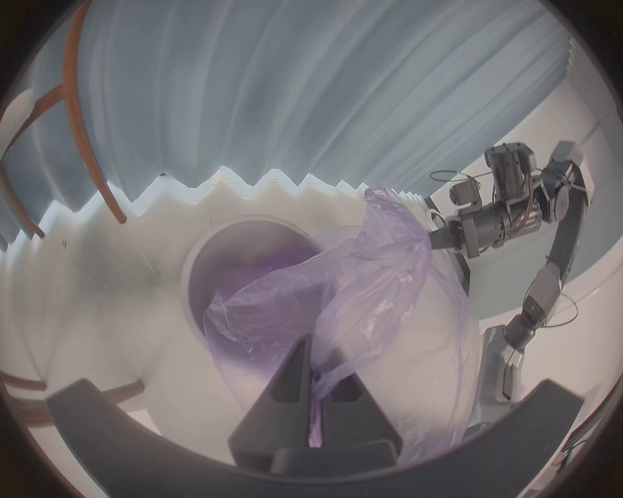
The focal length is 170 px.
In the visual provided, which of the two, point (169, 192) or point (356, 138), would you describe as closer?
point (169, 192)

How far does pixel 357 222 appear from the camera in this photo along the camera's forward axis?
856 mm

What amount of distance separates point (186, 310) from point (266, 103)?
472 mm

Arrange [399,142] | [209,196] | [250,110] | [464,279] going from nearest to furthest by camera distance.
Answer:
1. [250,110]
2. [209,196]
3. [399,142]
4. [464,279]

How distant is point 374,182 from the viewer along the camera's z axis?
0.905 m

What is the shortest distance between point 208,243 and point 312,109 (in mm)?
497

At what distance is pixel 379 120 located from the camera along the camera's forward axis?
0.506 m

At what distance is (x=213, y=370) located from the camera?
0.334 meters

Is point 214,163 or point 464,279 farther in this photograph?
point 464,279

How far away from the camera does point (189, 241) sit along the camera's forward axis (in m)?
0.404

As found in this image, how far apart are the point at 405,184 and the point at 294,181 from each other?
0.927 metres

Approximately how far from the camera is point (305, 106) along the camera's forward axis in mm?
402

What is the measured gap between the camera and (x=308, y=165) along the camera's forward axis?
588mm

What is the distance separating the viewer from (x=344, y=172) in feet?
2.484

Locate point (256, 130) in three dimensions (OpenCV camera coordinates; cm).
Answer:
(-15.1, -33.1, 39.5)

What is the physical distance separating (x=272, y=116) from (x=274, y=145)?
93mm

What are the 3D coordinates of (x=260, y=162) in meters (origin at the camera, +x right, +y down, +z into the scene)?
(-0.158, -0.271, 0.475)

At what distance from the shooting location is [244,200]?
0.557 metres

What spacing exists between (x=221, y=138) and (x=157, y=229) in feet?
1.013

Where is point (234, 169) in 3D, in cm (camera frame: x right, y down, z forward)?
(-26.4, -27.6, 51.7)

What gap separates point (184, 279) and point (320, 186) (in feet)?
2.498

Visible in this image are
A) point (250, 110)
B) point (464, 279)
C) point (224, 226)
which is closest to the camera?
point (224, 226)
